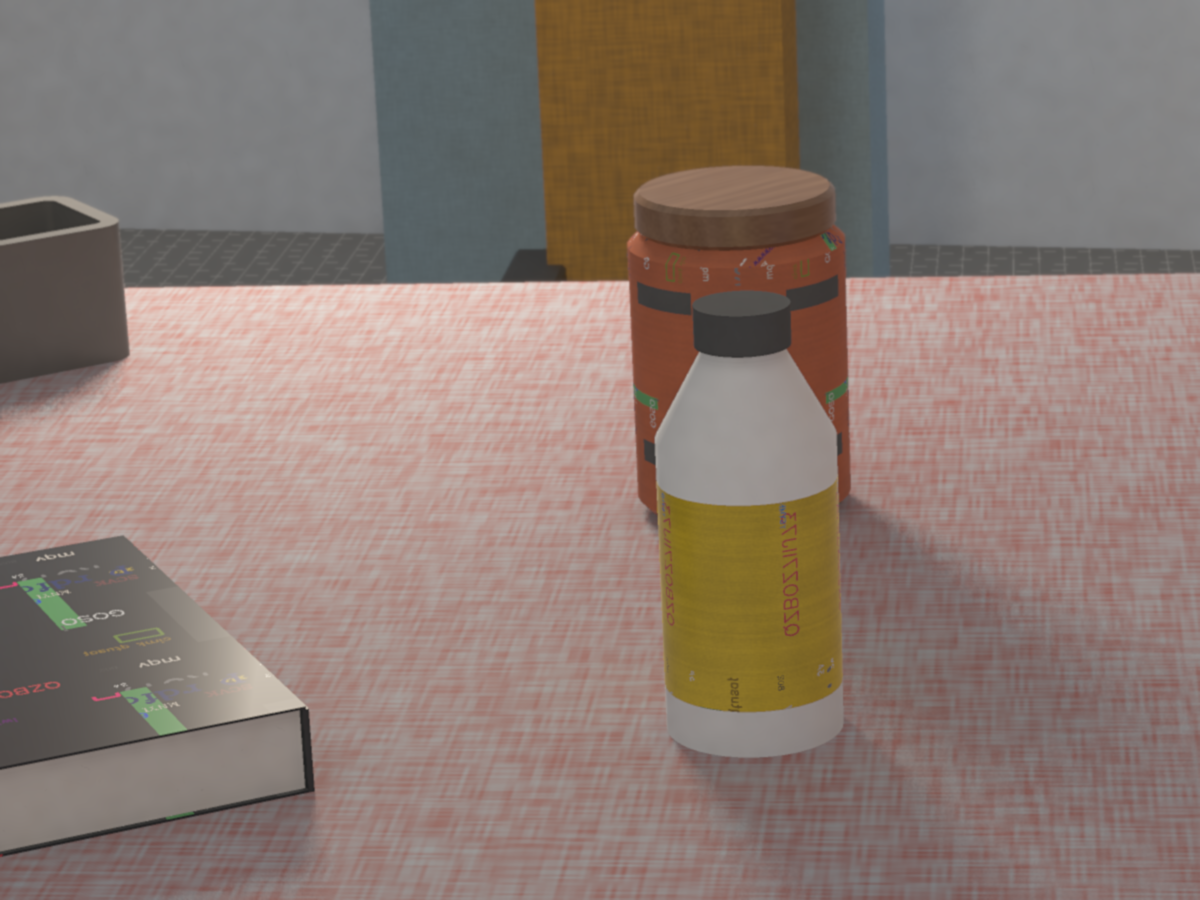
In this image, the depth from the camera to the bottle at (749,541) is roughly 3.6 feet.
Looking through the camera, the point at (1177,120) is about 14.9 feet away.
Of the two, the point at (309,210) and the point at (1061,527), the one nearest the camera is the point at (1061,527).
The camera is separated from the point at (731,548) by 3.6 feet.
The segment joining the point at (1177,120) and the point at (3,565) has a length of 11.4 feet.
